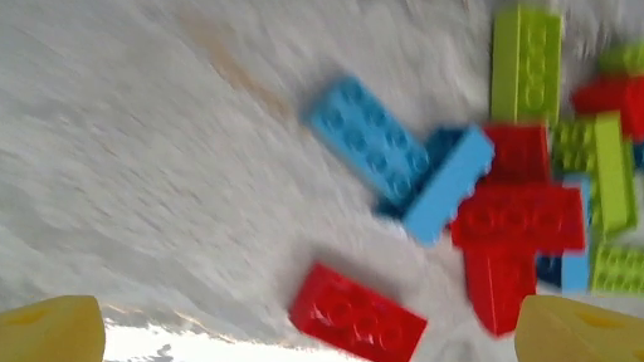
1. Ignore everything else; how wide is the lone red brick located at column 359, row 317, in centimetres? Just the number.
3.2
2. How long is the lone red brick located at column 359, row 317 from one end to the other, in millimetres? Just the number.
67
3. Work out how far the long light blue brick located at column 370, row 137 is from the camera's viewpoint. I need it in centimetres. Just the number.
24.2
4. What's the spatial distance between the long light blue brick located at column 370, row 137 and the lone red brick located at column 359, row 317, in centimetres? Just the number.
8.8
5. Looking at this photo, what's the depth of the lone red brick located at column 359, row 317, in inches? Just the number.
9.5
